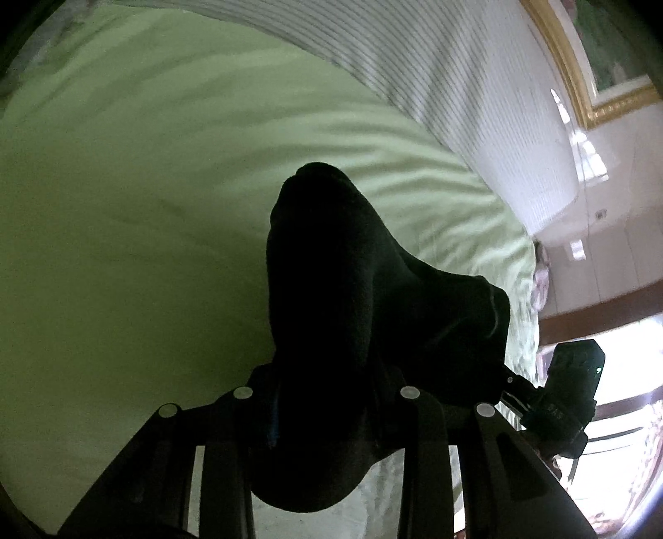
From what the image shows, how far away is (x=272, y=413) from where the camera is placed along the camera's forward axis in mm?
69

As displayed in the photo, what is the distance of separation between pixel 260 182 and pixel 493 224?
543 mm

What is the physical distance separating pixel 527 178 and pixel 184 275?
2.568 ft

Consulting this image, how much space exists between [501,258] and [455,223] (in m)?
0.242

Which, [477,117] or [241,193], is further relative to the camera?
[477,117]

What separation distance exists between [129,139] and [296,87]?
0.193 m

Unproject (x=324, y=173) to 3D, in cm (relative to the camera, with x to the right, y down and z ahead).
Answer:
(-0.1, -4.8, 11.1)

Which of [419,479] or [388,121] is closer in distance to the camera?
[419,479]

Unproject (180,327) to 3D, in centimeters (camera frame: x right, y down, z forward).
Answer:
(-10.1, 3.5, 15.4)

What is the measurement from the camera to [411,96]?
328mm

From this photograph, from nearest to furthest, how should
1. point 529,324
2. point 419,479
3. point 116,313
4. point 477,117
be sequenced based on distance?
point 419,479, point 116,313, point 477,117, point 529,324

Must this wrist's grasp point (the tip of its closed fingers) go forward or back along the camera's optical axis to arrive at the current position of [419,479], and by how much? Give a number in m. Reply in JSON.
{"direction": "back", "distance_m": 0.089}

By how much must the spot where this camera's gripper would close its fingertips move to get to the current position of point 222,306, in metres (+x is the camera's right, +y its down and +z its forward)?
(-0.076, -0.013, 0.045)

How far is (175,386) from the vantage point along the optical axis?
0.465ft

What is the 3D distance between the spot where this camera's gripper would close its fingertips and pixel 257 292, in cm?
8.5

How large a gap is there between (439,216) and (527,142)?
1.206 feet

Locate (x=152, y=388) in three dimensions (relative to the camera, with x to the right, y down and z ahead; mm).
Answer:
(-118, 76, 131)

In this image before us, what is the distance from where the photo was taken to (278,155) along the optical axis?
0.721ft

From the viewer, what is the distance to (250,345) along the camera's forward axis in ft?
0.595

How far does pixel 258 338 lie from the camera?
0.186m

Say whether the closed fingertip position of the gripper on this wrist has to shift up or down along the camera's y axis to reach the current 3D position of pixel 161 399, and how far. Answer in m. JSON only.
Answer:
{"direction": "down", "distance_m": 0.049}

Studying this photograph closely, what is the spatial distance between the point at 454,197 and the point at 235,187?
1.279 feet

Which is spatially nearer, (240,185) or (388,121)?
(240,185)

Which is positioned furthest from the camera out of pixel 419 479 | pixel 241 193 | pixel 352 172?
pixel 352 172

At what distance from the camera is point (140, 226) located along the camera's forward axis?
0.476ft

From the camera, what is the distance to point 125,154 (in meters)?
0.139

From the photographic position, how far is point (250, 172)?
0.663 feet
